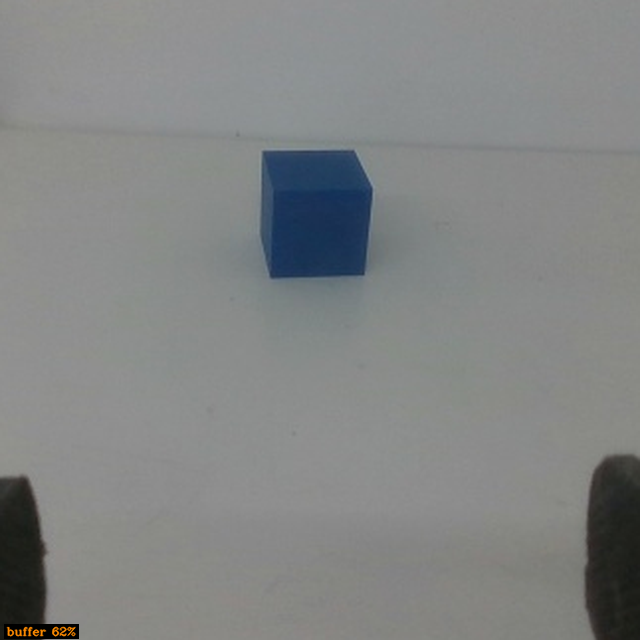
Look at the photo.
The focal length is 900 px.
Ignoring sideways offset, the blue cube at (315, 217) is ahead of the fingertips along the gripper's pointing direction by 33.8 centimeters.
